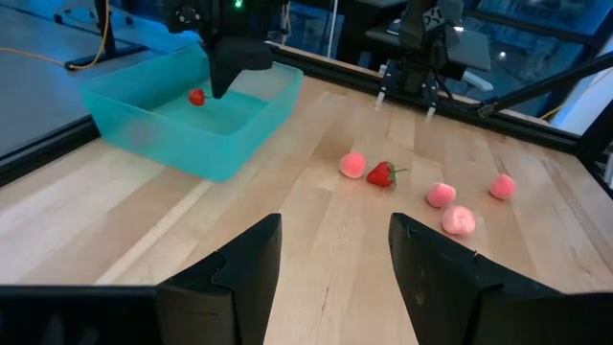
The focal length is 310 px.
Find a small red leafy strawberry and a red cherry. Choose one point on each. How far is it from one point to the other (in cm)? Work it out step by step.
Small red leafy strawberry: at (381, 176), depth ≈ 39.3 cm
Red cherry: at (196, 94), depth ≈ 46.2 cm
Gap across the image ≈ 28.7 cm
Depth gap = 46.2 - 39.3 = 6.9 cm
Straight-line distance = √(gap across the image² + depth gap²) = √(28.7² + 6.9²) = 29.5 cm
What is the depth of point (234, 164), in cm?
34.6
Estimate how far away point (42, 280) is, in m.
0.225
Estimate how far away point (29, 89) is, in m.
2.055
